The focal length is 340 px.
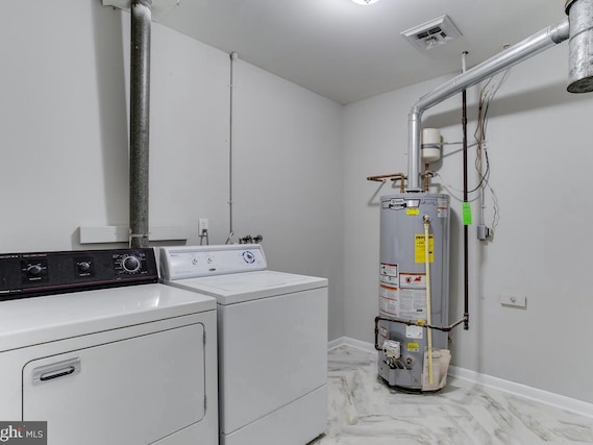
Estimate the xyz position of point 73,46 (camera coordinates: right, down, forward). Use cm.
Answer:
(-114, -90, 180)

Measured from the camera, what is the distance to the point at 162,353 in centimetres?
124

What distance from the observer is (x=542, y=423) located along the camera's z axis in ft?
6.60

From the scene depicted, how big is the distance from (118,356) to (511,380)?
8.41 feet

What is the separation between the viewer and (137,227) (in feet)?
6.03

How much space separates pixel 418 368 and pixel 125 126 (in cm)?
242

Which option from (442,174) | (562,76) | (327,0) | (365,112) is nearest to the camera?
(327,0)

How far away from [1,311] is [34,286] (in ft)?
0.76

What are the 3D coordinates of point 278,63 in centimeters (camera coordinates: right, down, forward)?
(-13, -120, 259)

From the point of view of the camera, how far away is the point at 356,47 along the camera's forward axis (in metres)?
2.35

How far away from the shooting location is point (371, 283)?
3.21m

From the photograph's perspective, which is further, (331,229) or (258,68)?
(331,229)

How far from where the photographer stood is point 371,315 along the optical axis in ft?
10.4

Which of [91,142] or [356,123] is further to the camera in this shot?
[356,123]

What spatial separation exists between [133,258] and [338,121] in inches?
94.3

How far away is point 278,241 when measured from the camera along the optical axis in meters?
2.82

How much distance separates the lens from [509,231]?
2.42 m

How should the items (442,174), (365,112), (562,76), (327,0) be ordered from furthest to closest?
(365,112) → (442,174) → (562,76) → (327,0)

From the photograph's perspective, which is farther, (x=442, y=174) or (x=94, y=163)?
(x=442, y=174)

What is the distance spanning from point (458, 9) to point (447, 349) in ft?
7.10

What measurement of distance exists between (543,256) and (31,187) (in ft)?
9.94

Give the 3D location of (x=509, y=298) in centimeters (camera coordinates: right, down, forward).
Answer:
(153, 55, 241)

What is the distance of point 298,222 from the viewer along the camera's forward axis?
299 cm
